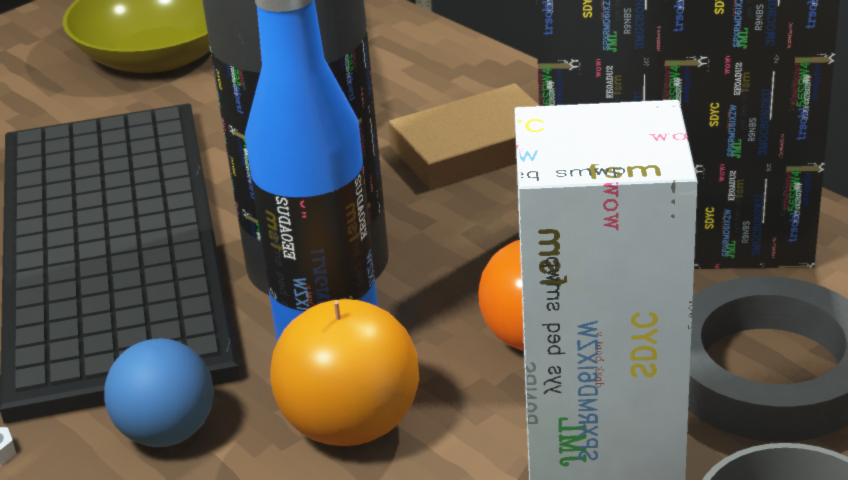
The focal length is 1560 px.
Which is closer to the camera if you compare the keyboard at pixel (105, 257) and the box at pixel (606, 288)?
The box
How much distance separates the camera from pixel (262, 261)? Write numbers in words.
Thirty-six inches
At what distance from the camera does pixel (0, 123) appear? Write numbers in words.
Forty-four inches
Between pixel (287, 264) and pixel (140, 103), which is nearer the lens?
Pixel (287, 264)
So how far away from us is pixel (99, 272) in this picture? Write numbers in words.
Thirty-seven inches
